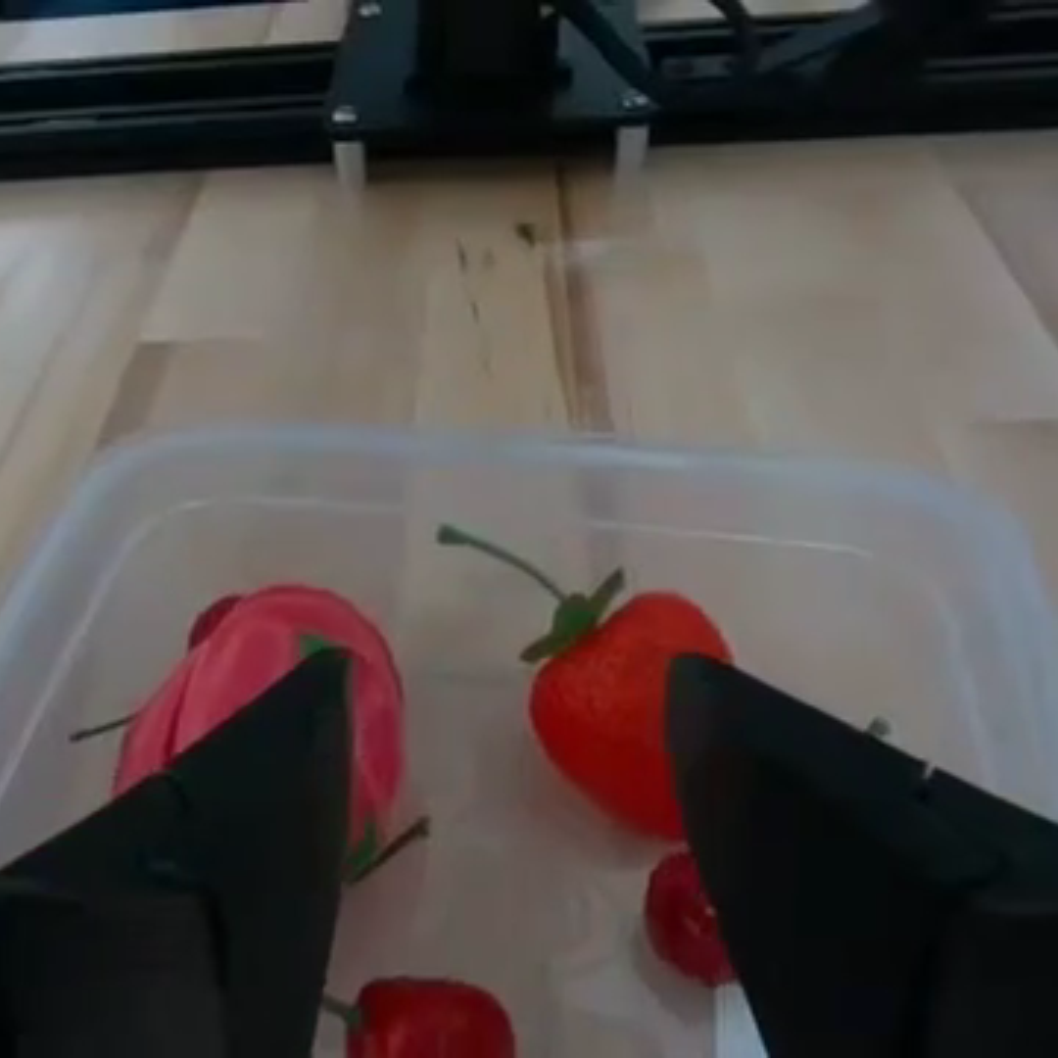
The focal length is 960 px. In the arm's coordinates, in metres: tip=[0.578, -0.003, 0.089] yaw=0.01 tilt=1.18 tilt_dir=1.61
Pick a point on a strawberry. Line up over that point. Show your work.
Strawberry: at (636, 700)
Spot straight below the gripper: (515, 1001)
Gap right in the picture ≈ 0.024 m
Gap up in the picture ≈ 0.039 m
Picture right, in the arm's axes = (cos(yaw), sin(yaw)) = (cos(0.01), sin(0.01)) = (1.000, 0.010)
Picture up, in the arm's axes = (-sin(yaw), cos(yaw)) = (-0.010, 1.000)
Move = gap right · picture right + gap up · picture up = 0.024 · (1.000, 0.010) + 0.039 · (-0.010, 1.000) = (0.024, 0.039) m
Target = tip + move = (0.578, -0.003) + (0.024, 0.039) = (0.602, 0.036) m
Length of the move = √(0.024² + 0.039²) = 0.046 m
Lined up already (within 0.02 m)? 0.046 ≥ 0.02, so no
